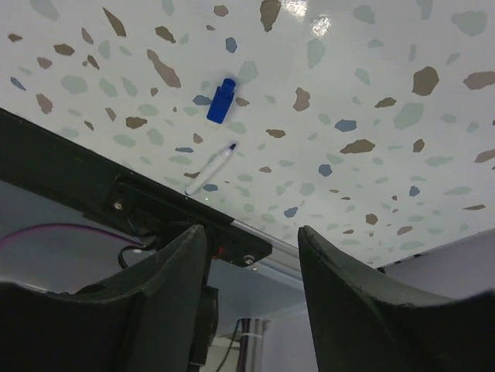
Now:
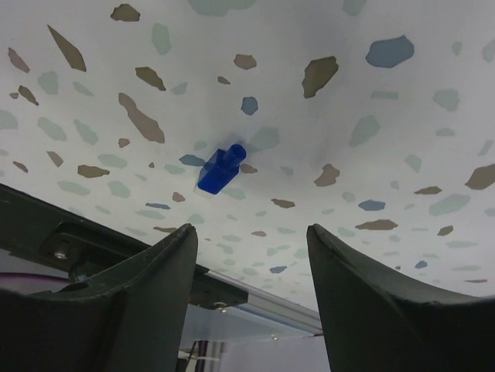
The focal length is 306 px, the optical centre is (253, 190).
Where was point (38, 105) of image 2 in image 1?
[99, 68]
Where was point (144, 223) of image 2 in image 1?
[176, 170]
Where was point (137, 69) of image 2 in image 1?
[156, 29]
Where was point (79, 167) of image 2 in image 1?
[126, 119]
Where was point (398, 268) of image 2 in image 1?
[395, 199]
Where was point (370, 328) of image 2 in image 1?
on the gripper
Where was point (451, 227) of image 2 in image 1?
[421, 141]
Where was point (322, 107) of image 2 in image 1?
[280, 37]
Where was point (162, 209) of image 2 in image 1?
[187, 153]
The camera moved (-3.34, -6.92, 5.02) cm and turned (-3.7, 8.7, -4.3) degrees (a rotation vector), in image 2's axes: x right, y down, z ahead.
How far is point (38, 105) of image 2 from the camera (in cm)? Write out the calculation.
Same point in image 1: (99, 68)
Lens distortion: small
Corrected for the turn = (99, 68) rotated by (3.7, -8.7, 4.3) degrees = (41, 17)
Parallax in y = 17 - 105 = -88 px
Pixels from centre = 17 - 190 = -173 px
Depth = (focal length * move down - pixels from centre * move ahead) / parallax = (306 * (-6.92) - (-173) * 5.02) / (-88) = (-2117.52 - (-868.46)) / (-88) = -1249.06 / (-88) = 14.2 cm
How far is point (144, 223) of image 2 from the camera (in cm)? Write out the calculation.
Same point in image 1: (176, 170)
Lens distortion: small
Corrected for the turn = (176, 170) rotated by (3.7, -8.7, 4.3) degrees = (126, 141)
Parallax in y = 141 - 223 = -82 px
Pixels from centre = 141 - 190 = -49 px
Depth = (focal length * move down - pixels from centre * move ahead) / parallax = (306 * (-6.92) - (-49) * 5.02) / (-82) = (-2117.52 - (-245.98)) / (-82) = -1871.54 / (-82) = 22.8 cm
